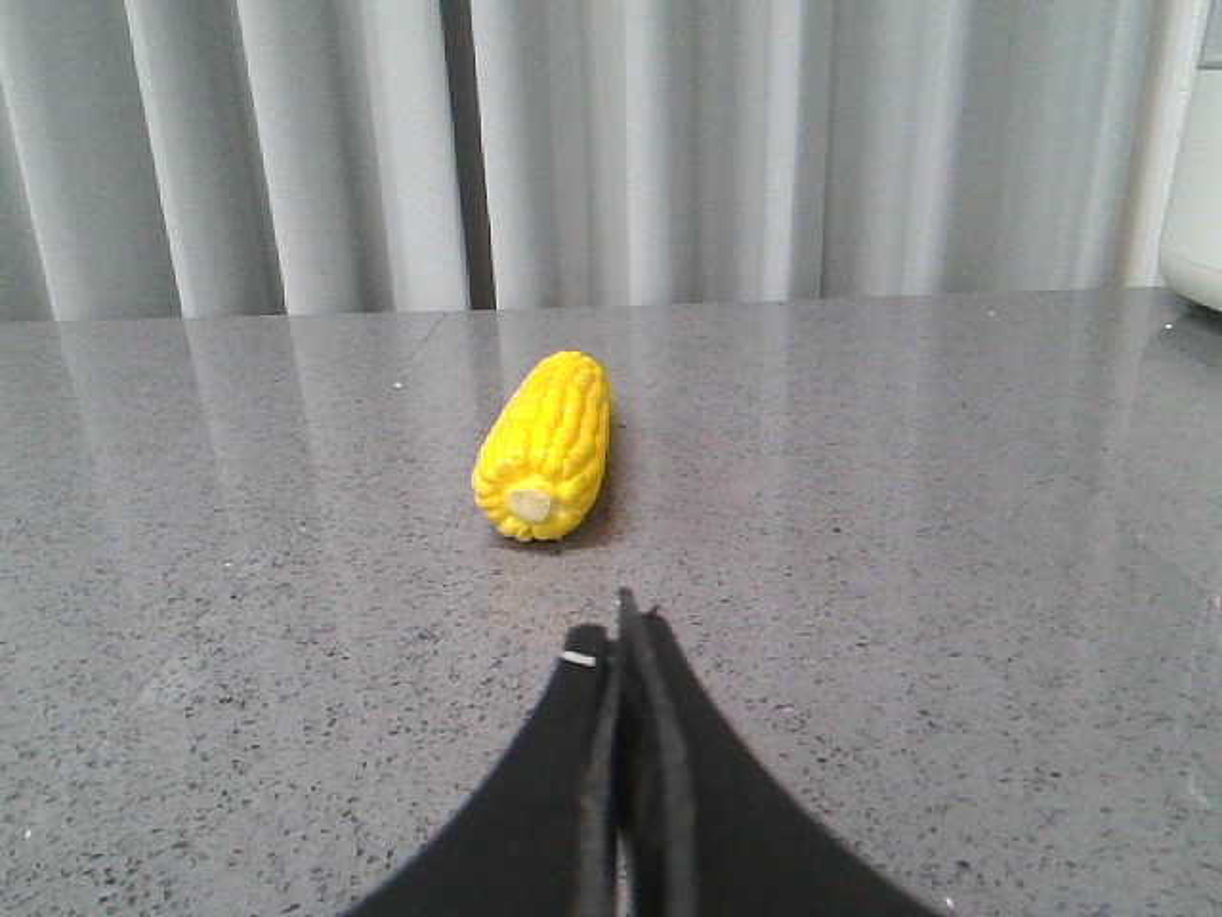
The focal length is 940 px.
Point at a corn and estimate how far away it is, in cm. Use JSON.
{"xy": [548, 446], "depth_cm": 36.8}
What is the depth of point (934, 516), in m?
0.394
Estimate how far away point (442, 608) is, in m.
0.339
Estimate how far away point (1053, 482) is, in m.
0.423
